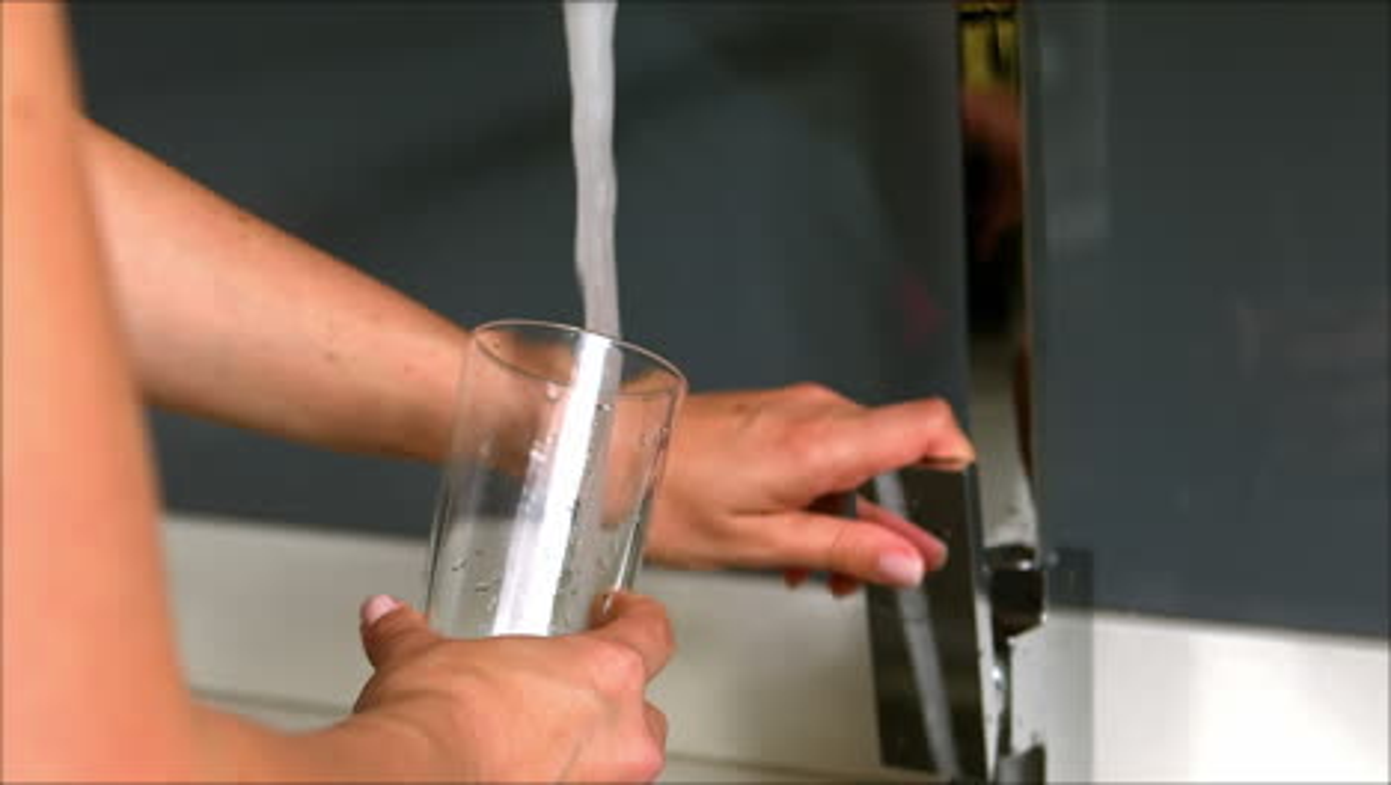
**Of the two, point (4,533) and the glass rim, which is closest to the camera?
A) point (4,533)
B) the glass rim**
A

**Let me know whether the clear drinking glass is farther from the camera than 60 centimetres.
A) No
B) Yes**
B

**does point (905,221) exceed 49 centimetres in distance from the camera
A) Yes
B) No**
A

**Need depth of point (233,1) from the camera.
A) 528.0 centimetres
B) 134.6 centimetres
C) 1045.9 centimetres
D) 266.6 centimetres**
B

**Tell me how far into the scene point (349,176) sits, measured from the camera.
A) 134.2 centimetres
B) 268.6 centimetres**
A

